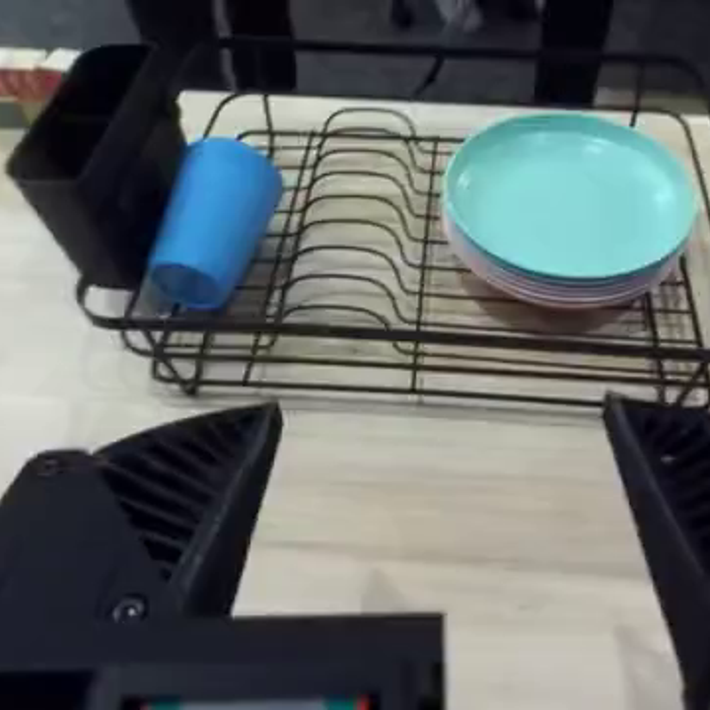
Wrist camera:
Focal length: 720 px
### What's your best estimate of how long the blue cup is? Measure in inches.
5 inches.

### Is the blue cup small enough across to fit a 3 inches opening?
Yes.

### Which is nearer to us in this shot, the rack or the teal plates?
The rack.

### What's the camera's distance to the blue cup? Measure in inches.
19 inches.

